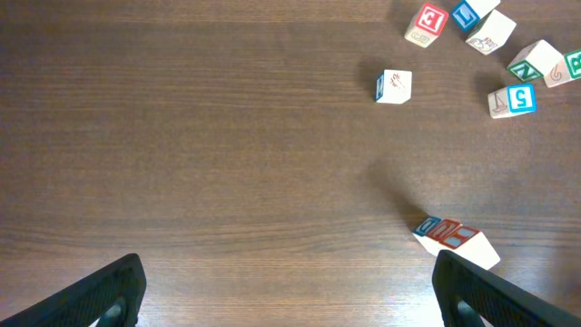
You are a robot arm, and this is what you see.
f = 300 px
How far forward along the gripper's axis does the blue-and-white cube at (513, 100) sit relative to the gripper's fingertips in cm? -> 25.3
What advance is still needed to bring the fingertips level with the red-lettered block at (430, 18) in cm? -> 29.4
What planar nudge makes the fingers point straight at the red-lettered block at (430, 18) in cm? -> 15.5 right, 7.5 up
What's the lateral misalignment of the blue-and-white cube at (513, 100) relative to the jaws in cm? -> 24.7 right
